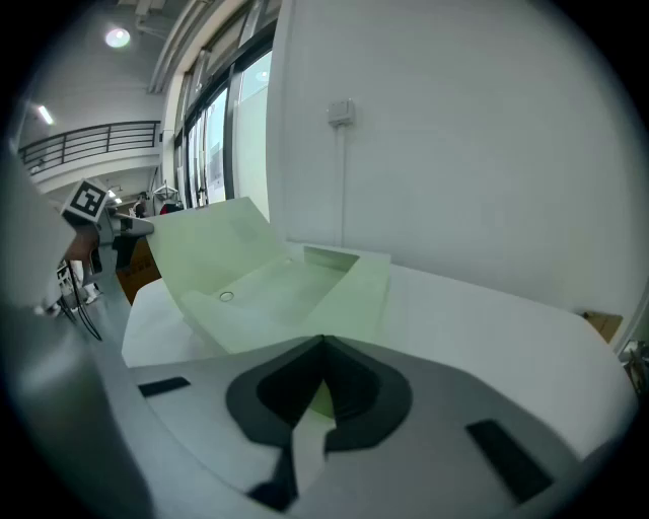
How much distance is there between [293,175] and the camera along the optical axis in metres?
0.583

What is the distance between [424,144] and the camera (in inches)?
13.15

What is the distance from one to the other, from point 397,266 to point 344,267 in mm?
168

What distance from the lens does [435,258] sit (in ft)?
1.373

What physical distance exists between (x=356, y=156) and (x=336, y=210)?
200 mm

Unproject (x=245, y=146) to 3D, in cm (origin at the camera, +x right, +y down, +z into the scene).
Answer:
(-75.2, -103.6, 111.0)

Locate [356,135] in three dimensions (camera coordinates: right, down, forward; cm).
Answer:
(9.6, -41.2, 41.9)

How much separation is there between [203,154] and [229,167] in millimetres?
908

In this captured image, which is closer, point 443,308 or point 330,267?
point 443,308

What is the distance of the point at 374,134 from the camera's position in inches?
15.42

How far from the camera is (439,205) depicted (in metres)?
0.371

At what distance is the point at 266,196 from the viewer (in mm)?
1165

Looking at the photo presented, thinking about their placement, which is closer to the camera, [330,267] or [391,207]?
[330,267]

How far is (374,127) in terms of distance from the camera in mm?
382

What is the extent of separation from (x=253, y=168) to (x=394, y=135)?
4.041 feet

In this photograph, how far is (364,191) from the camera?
0.472m

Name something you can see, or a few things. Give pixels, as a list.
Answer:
- small round snap (225, 297)

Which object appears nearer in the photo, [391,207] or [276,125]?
[391,207]
